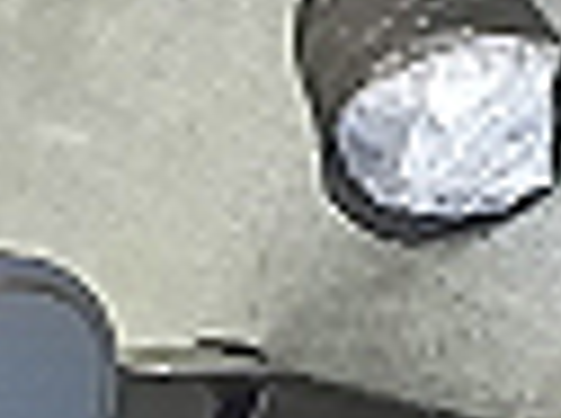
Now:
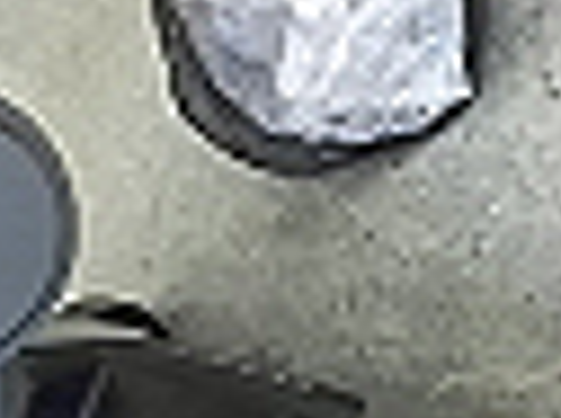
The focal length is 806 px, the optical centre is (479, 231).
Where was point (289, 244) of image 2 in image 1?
[386, 298]
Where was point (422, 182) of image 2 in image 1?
[505, 252]
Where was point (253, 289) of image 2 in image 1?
[352, 334]
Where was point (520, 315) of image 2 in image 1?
out of view
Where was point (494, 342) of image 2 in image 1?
out of view
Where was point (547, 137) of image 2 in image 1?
out of view
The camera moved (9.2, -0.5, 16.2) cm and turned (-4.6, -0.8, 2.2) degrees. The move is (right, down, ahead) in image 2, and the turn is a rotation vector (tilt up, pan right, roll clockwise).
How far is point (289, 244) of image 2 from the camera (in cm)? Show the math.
In image 1: (386, 298)
Lens distortion: small
Without the rotation = (386, 298) rotated by (4.6, 0.8, -2.2) degrees = (399, 236)
Parallax in x = 399 − 289 = 110 px
Pixels from centre = 399 − 479 = -80 px
Depth = (focal length × move right − pixels from centre × move ahead) ÷ parallax = (806 × 9.2 − (-80) × 16.2) ÷ 110 = (7415.2 − (-1296)) ÷ 110 = 8711.2 ÷ 110 = 79.2 cm
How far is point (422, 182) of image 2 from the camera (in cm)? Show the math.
In image 1: (505, 252)
Lens distortion: small
Without the rotation = (505, 252) rotated by (4.6, 0.8, -2.2) degrees = (516, 186)
Parallax in x = 516 − 422 = 94 px
Pixels from centre = 516 − 479 = 37 px
Depth = (focal length × move right − pixels from centre × move ahead) ÷ parallax = (806 × 9.2 − 37 × 16.2) ÷ 94 = (7415.2 − 599.4) ÷ 94 = 6815.8 ÷ 94 = 72.5 cm
